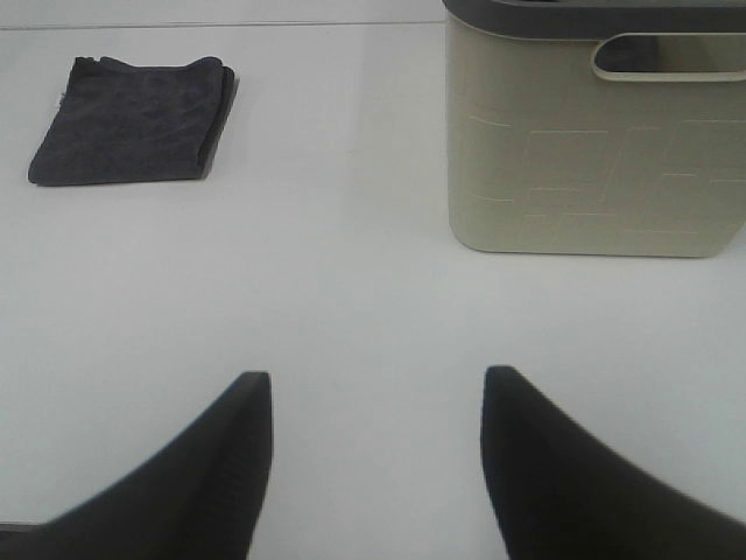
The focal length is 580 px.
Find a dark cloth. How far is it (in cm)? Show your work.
Position in the image: (131, 123)
Endpoints: (53, 121), (224, 121)
Size in the image = 224 - 53 = 171 px
Physical size ≈ 15.7 cm
Depth = focal length * physical size / size in the image = 580 * 15.7 / 171 = 53.3 cm
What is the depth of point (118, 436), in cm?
37.6
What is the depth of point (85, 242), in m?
0.483
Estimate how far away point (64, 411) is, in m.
0.388
